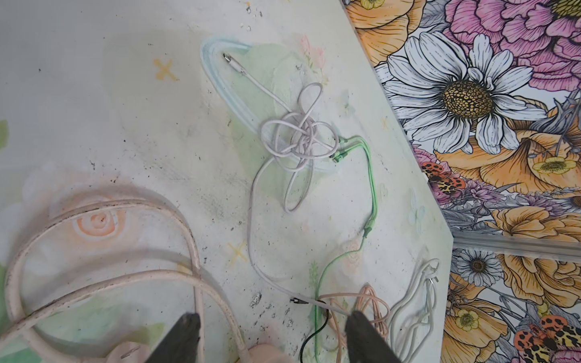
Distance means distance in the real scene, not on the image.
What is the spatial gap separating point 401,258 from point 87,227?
0.60m

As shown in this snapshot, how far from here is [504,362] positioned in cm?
78.3

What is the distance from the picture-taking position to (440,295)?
0.81 m

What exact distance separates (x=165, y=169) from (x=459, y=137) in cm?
67.2

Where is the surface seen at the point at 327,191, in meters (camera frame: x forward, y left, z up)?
(0.424, -0.055, -0.014)

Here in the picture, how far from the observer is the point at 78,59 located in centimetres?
19.2

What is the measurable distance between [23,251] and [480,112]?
2.417ft

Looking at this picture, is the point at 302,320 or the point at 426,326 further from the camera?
the point at 426,326

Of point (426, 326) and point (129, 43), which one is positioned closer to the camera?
point (129, 43)

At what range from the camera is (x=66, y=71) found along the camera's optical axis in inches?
7.32

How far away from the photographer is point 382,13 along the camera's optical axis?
0.51 meters

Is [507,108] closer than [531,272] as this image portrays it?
Yes

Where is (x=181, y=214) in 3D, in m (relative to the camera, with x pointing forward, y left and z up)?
(0.249, 0.103, -0.028)

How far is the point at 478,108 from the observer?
23.25 inches

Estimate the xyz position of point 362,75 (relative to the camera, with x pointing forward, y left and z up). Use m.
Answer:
(0.520, -0.133, 0.188)

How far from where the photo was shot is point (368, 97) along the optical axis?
1.764 feet

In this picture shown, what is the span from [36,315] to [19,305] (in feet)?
0.04

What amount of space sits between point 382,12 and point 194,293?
533 millimetres

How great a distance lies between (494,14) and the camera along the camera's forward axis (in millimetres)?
451

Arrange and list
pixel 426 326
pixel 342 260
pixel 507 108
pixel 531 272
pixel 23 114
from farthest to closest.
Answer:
pixel 531 272 → pixel 426 326 → pixel 507 108 → pixel 342 260 → pixel 23 114

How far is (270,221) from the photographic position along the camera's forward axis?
0.33 meters

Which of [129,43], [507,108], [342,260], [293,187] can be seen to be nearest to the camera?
[129,43]

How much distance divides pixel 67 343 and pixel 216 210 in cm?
14.6
